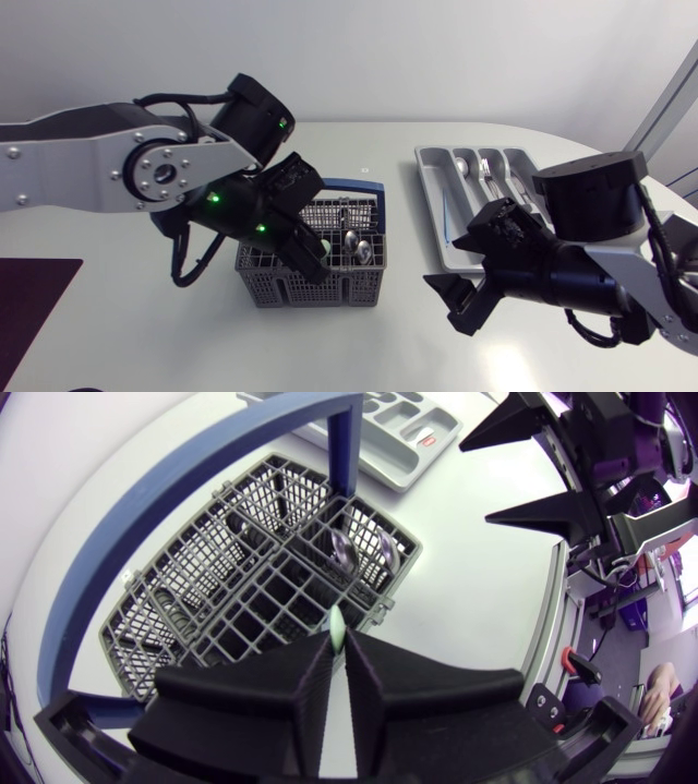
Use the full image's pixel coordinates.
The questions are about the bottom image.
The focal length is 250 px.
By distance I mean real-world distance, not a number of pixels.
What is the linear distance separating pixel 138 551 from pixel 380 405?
0.453 metres

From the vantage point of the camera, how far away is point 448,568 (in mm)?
296

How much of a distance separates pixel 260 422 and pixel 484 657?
0.320 meters

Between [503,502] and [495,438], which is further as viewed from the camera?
[503,502]

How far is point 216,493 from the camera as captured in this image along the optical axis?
0.171 metres

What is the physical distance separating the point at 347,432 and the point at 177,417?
21.21 inches

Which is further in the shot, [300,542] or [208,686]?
[300,542]

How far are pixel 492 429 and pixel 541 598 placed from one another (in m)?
0.291

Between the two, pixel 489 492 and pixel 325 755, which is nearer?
pixel 325 755

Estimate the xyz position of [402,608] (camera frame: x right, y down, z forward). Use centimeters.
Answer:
(7.1, 4.4, 27.2)

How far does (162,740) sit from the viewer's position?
0.028 meters

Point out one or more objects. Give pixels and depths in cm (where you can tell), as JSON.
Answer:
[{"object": "pale green utensil", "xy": [339, 623]}, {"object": "grey cutlery basket", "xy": [246, 605], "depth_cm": 13.5}]

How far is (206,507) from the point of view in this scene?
16.6 cm

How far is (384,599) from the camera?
0.144 m

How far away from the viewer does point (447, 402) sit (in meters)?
0.491

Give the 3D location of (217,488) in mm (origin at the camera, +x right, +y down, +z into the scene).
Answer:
(-178, -120, 318)

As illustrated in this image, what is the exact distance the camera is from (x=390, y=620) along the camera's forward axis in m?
0.266

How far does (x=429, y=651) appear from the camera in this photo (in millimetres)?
254
